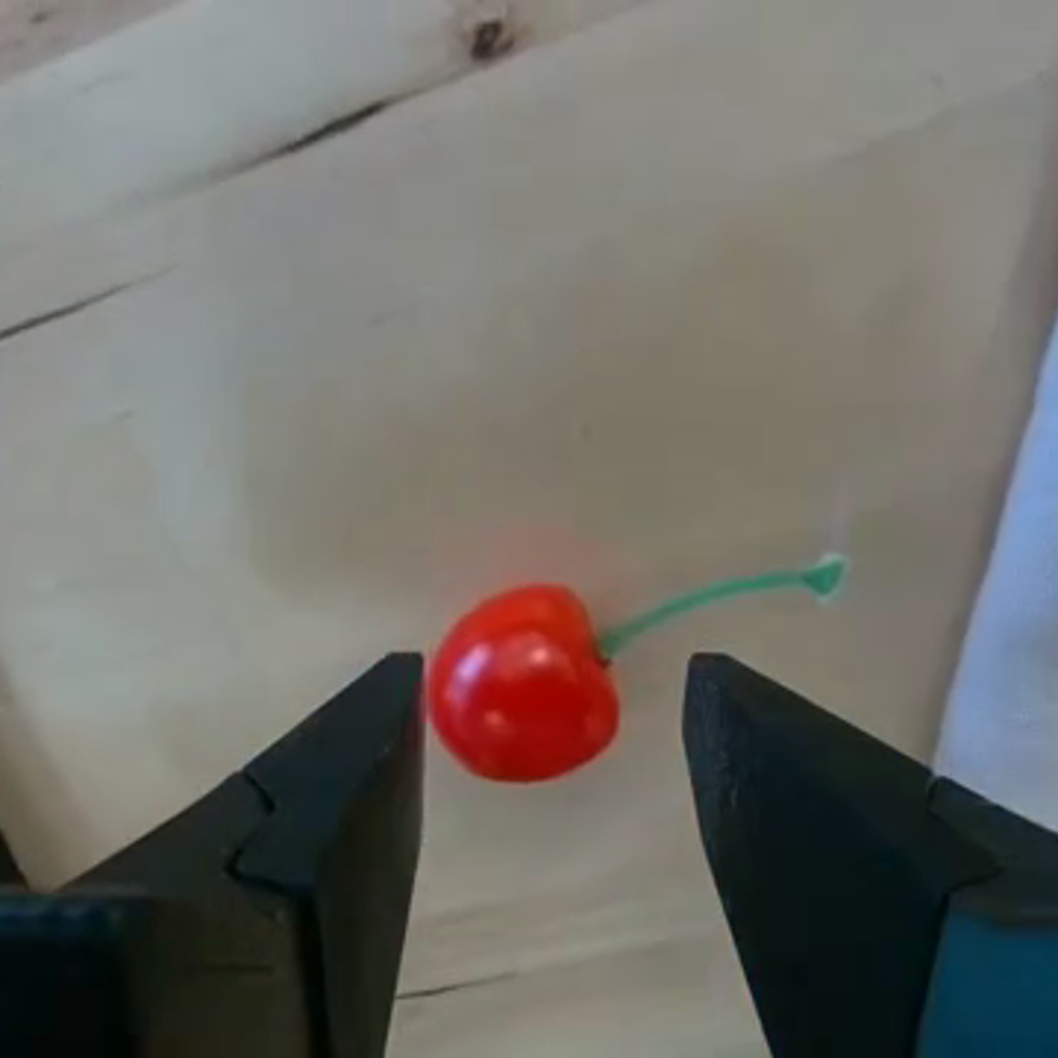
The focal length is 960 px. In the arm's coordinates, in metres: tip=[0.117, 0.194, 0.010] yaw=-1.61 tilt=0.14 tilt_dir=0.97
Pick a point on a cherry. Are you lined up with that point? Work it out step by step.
Cherry: pixel (524, 683)
Going straight down, the gripper lands at: (578, 663)
Offset right in the image ≈ -0.007 m
Offset up in the image ≈ -0.002 m
Image right, in the arm's axes = (cos(yaw), sin(yaw)) = (cos(-1.61), sin(-1.61)) = (-0.039, -0.999)
Image up, in the arm's axes = (-sin(yaw), cos(yaw)) = (0.999, -0.039)
Move = offset right × image right + offset up × image up = -0.007 × (-0.039, -0.999) + (-0.002) × (0.999, -0.039) = (-0.002, 0.007) m
Target = tip + move = (0.117, 0.194) + (-0.002, 0.007) = (0.115, 0.201) m
Distance to move = √((-0.002)² + 0.007²) = 0.007 m
Lined up (within 0.02 m)? 0.007 < 0.02, so yes
